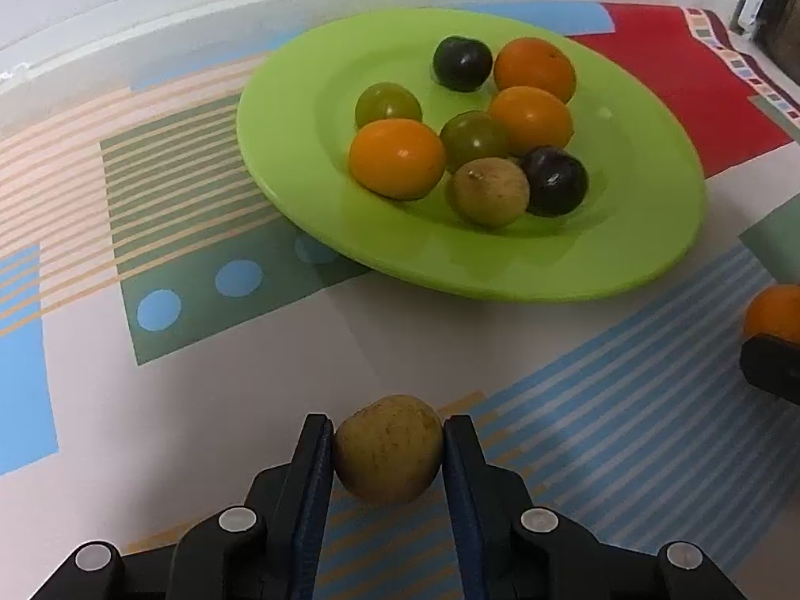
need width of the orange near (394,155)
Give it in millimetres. It measures about 36 mm.
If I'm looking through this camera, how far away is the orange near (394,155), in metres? Roughly 0.167 m.
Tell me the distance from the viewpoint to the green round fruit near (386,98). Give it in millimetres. 189 mm.
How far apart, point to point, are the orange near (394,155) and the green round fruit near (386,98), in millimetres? I get 40 mm.
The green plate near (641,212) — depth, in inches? The green plate near (641,212) sits about 7.1 in away.
